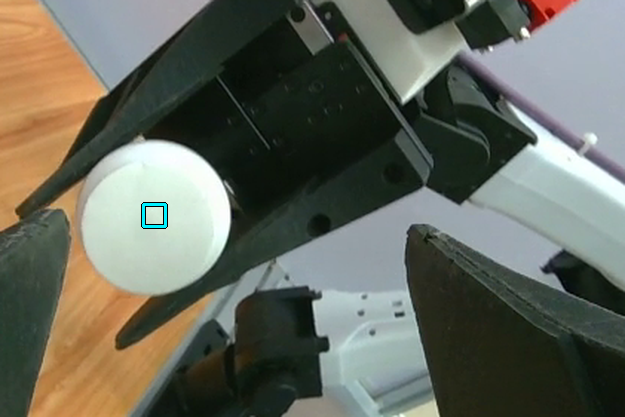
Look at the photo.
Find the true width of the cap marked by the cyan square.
Just about 4.5 cm.
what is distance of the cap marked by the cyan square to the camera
16.4 cm or so.
